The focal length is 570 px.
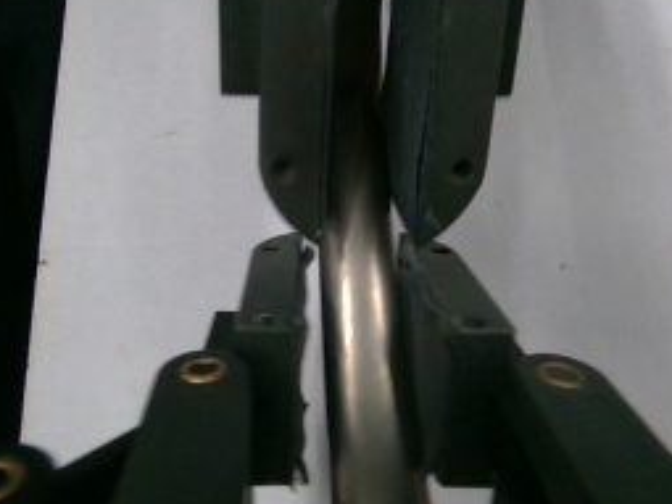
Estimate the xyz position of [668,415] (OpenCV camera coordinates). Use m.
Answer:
(0.077, 0.038, 0.140)

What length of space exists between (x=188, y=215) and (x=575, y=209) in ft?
0.331

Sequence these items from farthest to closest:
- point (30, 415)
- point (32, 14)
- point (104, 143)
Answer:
point (32, 14), point (104, 143), point (30, 415)

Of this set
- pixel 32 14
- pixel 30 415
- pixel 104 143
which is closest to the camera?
pixel 30 415

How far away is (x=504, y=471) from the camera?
2.75 inches

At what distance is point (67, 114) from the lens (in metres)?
0.154

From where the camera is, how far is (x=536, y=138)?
0.159 m

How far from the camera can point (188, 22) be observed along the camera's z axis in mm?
165

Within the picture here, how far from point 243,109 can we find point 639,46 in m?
0.115

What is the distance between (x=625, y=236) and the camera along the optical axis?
0.499 feet

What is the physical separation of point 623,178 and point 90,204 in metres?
0.141

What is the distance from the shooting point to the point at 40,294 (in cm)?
13.9

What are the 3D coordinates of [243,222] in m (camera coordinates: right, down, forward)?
(-0.024, -0.008, 0.148)

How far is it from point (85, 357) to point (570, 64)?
15.3cm

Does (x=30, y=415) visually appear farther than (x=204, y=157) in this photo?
No

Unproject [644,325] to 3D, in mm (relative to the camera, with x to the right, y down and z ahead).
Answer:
(75, 18, 145)

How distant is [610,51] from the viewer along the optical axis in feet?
0.552

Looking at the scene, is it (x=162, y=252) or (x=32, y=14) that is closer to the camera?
(x=162, y=252)

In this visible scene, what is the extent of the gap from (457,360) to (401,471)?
0.064 ft

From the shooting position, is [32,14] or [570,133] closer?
[570,133]

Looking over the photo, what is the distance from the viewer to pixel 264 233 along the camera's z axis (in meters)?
0.147

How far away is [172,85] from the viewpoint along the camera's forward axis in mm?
158
